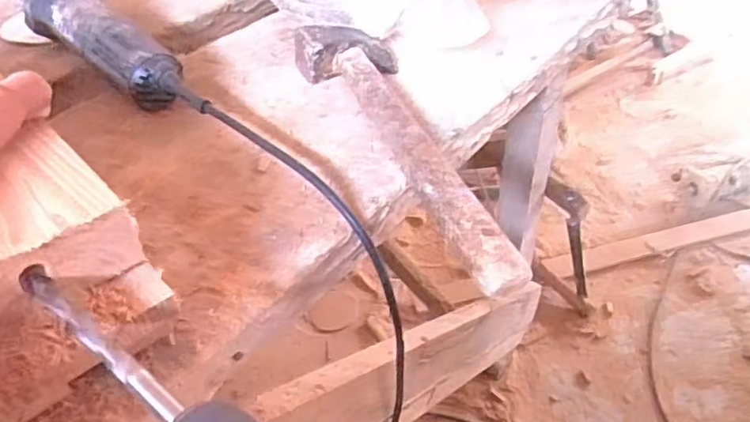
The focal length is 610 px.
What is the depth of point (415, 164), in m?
0.46
